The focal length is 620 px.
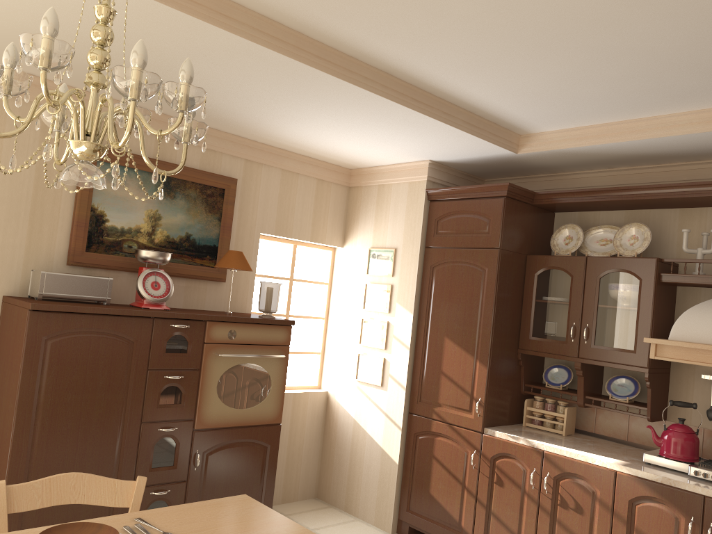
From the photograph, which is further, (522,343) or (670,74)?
(522,343)

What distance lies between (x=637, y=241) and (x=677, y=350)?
0.72m

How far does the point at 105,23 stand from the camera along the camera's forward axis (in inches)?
55.0

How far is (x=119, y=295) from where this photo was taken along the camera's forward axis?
358 cm

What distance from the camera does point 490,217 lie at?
382 cm

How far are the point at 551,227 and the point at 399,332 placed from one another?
125cm

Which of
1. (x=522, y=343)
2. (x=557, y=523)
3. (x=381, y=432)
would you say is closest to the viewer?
(x=557, y=523)

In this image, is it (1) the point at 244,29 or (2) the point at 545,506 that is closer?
(1) the point at 244,29

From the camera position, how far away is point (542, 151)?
3642 millimetres

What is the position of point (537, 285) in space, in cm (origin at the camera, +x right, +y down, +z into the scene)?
(114, 12, 386)

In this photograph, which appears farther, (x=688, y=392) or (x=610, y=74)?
(x=688, y=392)

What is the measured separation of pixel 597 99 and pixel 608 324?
128 cm

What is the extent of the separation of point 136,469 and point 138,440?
152mm

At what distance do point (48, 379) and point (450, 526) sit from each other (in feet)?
8.05

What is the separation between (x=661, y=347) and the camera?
317cm

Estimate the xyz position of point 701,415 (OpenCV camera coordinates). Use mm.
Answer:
(1739, 748, 3106)

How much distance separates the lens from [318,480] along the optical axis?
465 cm

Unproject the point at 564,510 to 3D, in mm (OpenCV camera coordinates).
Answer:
(1105, 1289, 3261)

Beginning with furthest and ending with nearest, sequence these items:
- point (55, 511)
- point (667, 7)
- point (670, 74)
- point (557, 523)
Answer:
point (557, 523), point (55, 511), point (670, 74), point (667, 7)

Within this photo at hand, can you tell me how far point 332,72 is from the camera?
274cm

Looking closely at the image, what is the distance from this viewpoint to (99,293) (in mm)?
3273

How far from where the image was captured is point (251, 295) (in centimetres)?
419

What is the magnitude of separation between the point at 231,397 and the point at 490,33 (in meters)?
2.37
